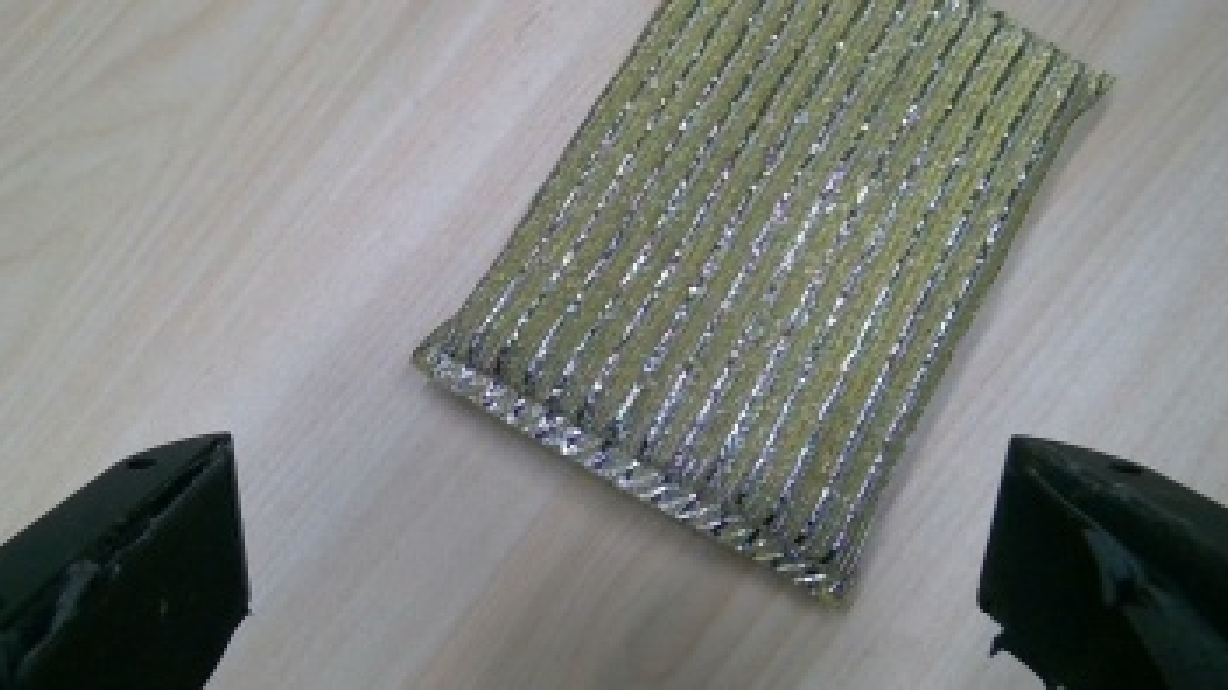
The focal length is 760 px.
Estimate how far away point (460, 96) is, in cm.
17.8
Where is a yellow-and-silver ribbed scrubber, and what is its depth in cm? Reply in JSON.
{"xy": [704, 327], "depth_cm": 16.0}
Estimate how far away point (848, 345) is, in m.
0.157
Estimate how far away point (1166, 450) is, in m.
0.149
